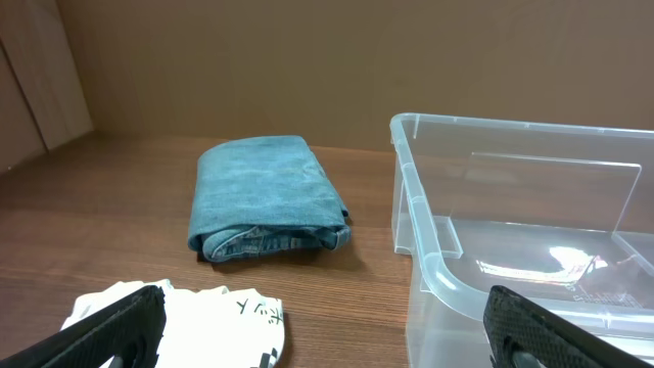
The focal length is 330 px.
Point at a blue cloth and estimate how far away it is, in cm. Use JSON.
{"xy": [269, 208], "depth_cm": 35.4}
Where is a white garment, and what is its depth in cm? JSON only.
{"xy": [223, 331], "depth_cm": 24.3}
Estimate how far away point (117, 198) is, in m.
0.441
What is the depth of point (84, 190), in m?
0.454
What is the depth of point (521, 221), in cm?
42.5
